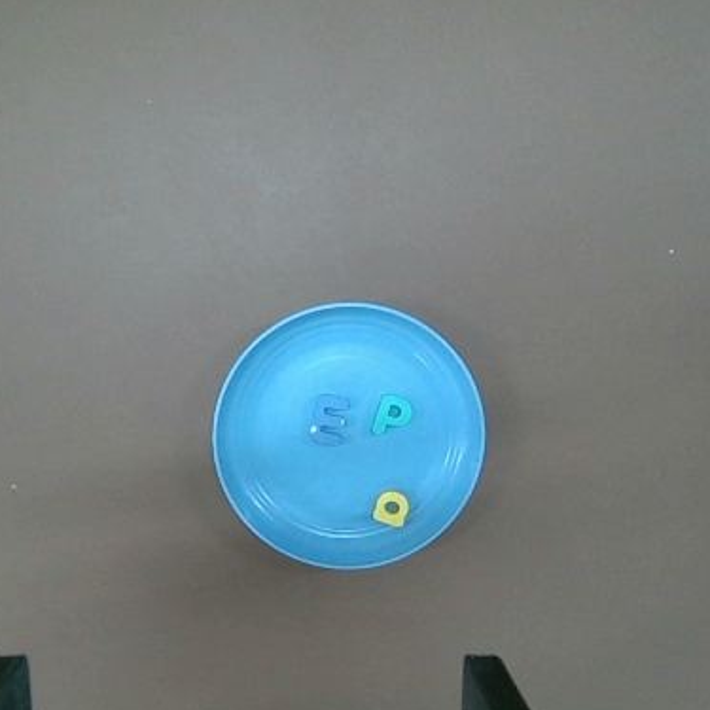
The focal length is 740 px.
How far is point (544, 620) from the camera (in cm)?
57.8
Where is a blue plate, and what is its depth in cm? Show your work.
Location: (351, 438)
Endpoints: (214, 435), (483, 435)
Size in the image = 483 - 214 = 269 px
Physical size: about 19.6 cm
Depth = focal length * physical size / size in the image = 740 * 19.6 / 269 = 53.9 cm
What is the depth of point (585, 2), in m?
0.516
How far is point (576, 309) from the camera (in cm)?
54.6
